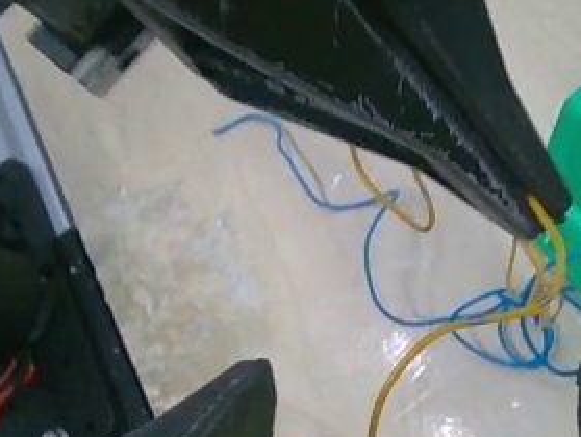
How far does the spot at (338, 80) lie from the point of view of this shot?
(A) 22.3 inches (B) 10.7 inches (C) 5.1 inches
C

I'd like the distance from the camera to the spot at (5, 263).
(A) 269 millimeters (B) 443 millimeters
B

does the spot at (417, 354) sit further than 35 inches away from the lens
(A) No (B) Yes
A

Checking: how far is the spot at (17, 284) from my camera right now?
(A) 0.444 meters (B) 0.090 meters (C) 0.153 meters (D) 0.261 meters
A

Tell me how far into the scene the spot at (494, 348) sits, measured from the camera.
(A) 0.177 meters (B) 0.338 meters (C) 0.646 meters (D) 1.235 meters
B

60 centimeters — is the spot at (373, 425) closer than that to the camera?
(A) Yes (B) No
A

